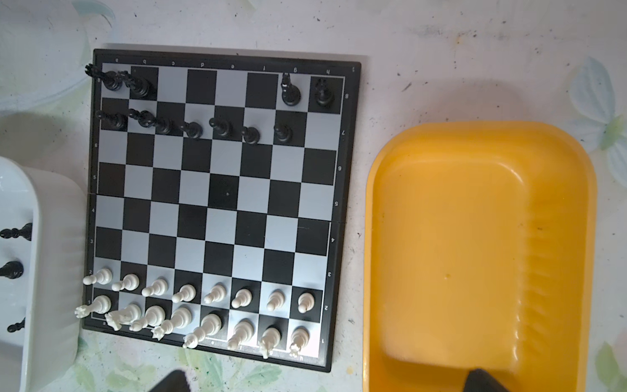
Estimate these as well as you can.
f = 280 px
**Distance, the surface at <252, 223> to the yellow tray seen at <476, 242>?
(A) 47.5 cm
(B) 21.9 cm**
B

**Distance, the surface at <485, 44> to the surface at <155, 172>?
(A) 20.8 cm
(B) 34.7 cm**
B

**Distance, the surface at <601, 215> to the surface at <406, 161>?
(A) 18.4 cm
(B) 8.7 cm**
A

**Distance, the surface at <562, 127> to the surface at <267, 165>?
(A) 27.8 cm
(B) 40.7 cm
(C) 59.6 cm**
A

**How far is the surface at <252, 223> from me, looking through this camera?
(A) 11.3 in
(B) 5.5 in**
A

